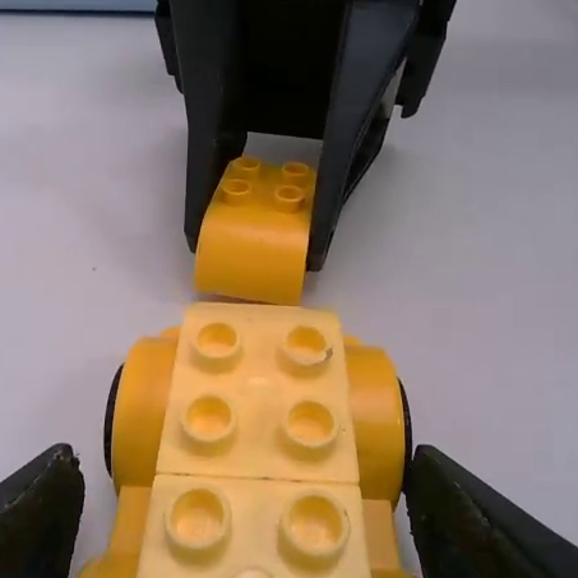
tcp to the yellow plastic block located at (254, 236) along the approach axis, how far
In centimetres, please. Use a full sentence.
Counting only the direction the gripper points, the yellow plastic block located at (254, 236) is ahead of the jaw tips by 6.6 centimetres.
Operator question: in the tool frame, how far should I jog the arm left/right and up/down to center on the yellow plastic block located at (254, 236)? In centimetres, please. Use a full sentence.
To line the gripper up with the yellow plastic block located at (254, 236) in its own frame, it should move 0.4 centimetres to the right and 2.4 centimetres up.
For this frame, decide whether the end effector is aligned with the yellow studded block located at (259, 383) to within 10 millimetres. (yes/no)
No.
